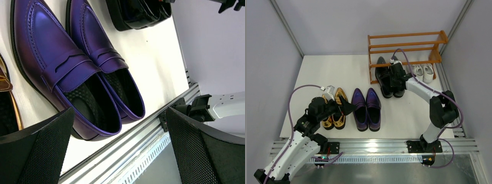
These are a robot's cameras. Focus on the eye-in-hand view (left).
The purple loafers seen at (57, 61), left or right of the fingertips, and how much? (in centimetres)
Looks like 10.0 centimetres to the left.

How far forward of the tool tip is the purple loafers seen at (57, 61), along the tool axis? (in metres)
Looks like 0.111 metres.

